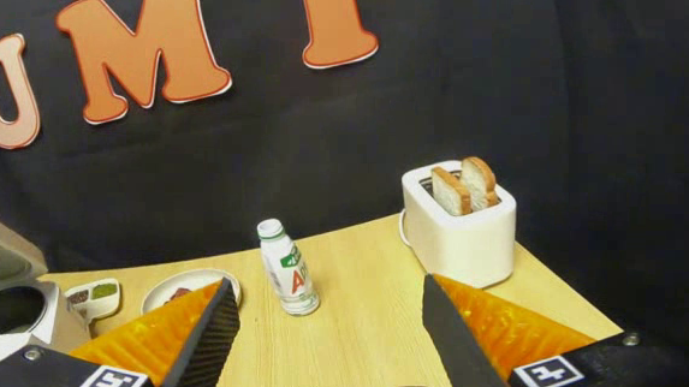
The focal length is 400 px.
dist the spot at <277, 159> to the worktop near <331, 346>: 48.0 cm
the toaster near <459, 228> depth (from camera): 49.4 cm
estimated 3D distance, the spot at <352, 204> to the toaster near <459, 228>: 45.5 cm
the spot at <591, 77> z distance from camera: 72.6 cm
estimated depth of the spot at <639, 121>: 63.6 cm
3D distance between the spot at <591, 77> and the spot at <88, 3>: 115.7 cm
